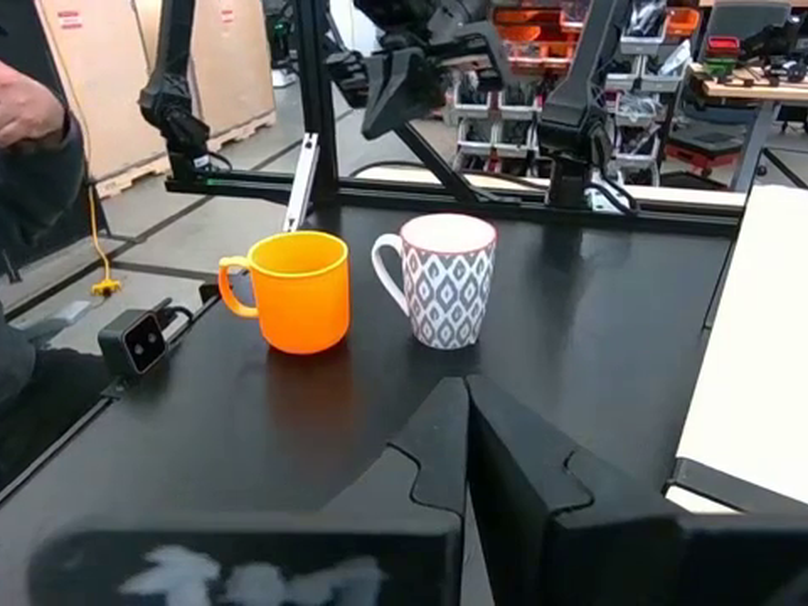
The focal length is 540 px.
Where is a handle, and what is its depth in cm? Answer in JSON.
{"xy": [391, 241], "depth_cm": 48.3}
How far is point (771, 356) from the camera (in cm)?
24.4
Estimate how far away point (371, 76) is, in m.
0.478
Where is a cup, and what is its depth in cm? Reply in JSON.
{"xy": [443, 244], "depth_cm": 44.8}
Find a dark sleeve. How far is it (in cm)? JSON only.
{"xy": [34, 175], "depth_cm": 60.7}
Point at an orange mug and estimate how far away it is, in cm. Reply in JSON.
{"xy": [297, 261], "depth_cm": 49.5}
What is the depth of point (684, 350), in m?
0.489
